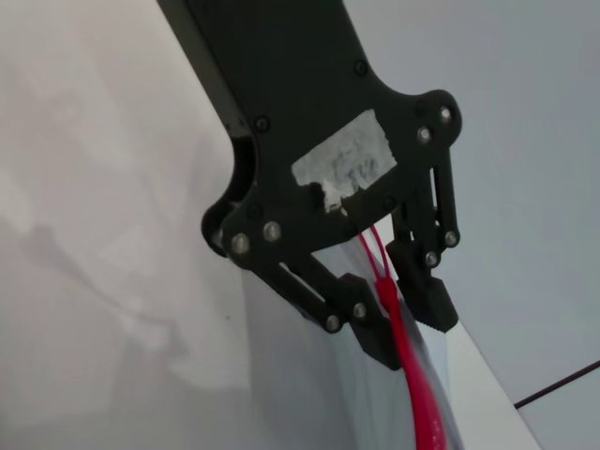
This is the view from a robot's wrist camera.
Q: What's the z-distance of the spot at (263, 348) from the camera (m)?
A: About 0.318 m.
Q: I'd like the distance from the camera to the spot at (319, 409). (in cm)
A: About 31.5 cm.
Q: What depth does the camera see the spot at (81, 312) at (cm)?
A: About 27.0 cm.
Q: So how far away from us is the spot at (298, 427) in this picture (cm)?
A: About 30.1 cm.
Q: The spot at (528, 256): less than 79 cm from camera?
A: Yes.
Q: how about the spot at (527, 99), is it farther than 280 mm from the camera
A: Yes.
